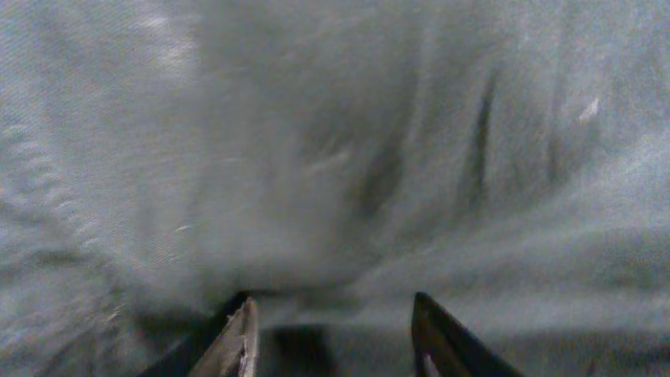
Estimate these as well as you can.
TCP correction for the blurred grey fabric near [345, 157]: 0.4 centimetres to the right, 3.8 centimetres up
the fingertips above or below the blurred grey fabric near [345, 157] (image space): below
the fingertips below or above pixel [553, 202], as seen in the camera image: below
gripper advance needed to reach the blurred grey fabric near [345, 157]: 1.9 centimetres
